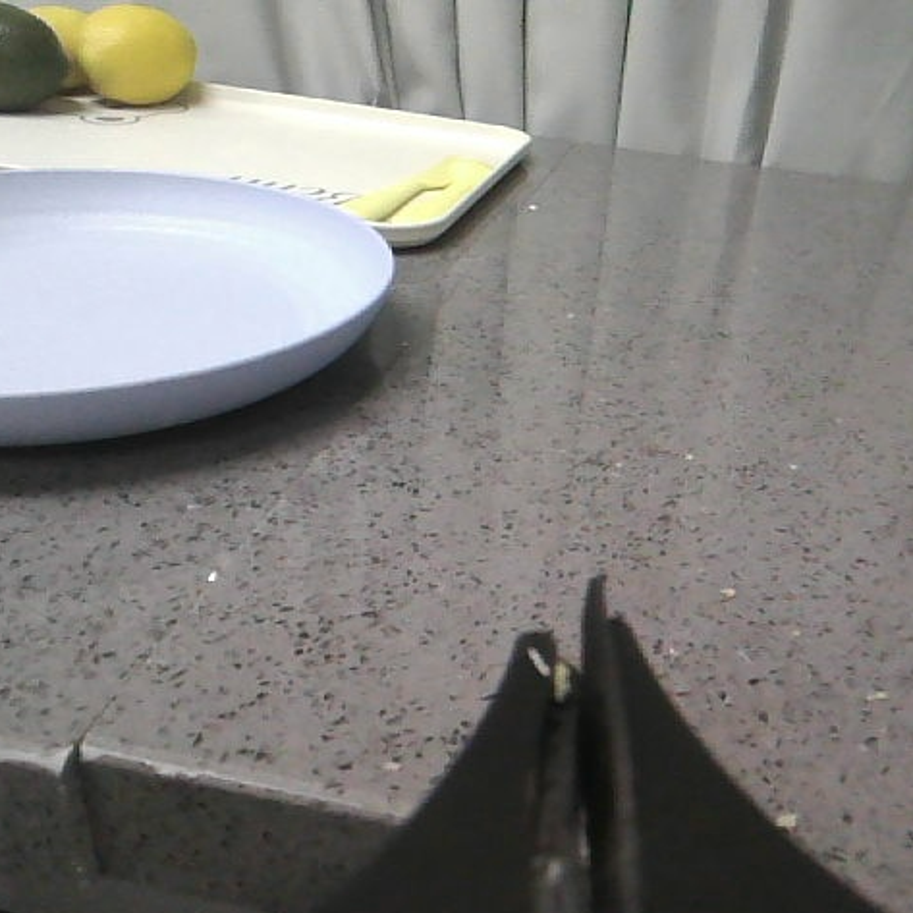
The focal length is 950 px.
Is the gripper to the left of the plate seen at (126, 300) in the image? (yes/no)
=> No.
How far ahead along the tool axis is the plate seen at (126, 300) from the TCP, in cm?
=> 26.9 cm.
